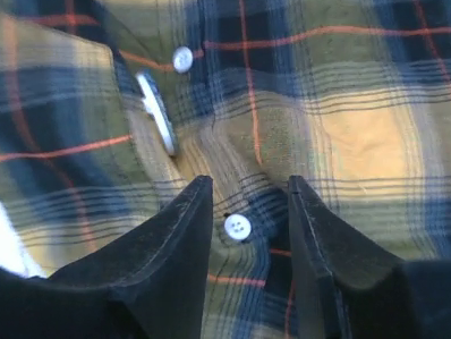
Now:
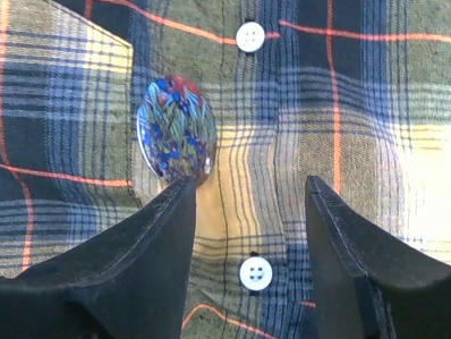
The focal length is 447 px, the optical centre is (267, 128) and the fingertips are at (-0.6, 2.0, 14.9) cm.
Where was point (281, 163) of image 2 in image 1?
[222, 142]
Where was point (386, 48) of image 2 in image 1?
[292, 46]
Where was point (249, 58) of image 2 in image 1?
[184, 75]
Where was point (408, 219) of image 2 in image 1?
[317, 164]
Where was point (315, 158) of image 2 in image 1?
[241, 132]
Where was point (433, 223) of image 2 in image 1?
[339, 166]
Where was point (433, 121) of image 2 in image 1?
[335, 91]
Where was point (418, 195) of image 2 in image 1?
[325, 146]
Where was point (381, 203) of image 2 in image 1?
[294, 154]
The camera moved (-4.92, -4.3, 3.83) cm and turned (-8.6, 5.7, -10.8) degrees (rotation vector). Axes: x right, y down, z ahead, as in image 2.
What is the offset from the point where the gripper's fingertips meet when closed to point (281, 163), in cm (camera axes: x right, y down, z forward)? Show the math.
In image 1: (222, 142)
Lens distortion: small
Corrected for the turn = (222, 142) rotated by (8.6, -5.7, 10.8) degrees = (181, 62)
Shift in y = 62 − 163 = -101 px
Pixels from centre = 62 − 128 = -66 px
Depth = (focal length × move down − pixels from centre × move ahead) ÷ shift = (447 × (-4.3) − (-66) × 3.83) ÷ (-101) = (-1922.1 − (-252.78)) ÷ (-101) = -1669.32 ÷ (-101) = 16.5 cm
Right of the camera = (x − centre x) × depth ÷ focal length = (281 − 267) × 16.5 ÷ 447 = 0.5 cm
Down from the camera = (y − centre y) × depth ÷ focal length = (163 − 128) × 16.5 ÷ 447 = 1.3 cm
Offset = (right, down, depth) − fingertips = (0.5, 1.3, 16.5) − (-0.6, 2.0, 14.9) = (1.1, -0.7, 1.6) cm
If I closed now, would that point be between the fingertips? no
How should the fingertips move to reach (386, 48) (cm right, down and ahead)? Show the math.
In image 1: (292, 46)
Lens distortion: small
Corrected for the turn = (292, 46) rotated by (8.6, -5.7, 10.8) degrees = (270, -23)
Shift in x = 270 − 386 = -116 px
Pixels from centre = 270 − 267 = 3 px
Depth = (focal length × move right − pixels from centre × move ahead) ÷ shift = (447 × (-4.92) − 3 × 3.83) ÷ (-116) = (-2199.24 − 11.49) ÷ (-116) = -2210.73 ÷ (-116) = 19.1 cm
Right of the camera = (x − centre x) × depth ÷ focal length = (386 − 267) × 19.1 ÷ 447 = 5.1 cm
Down from the camera = (y − centre y) × depth ÷ focal length = (48 − 128) × 19.1 ÷ 447 = -3.4 cm
Offset = (right, down, depth) − fingertips = (5.1, -3.4, 19.1) − (-0.6, 2.0, 14.9) = (5.7, -5.4, 4.2) cm
If I closed now, would that point be between the fingertips? no
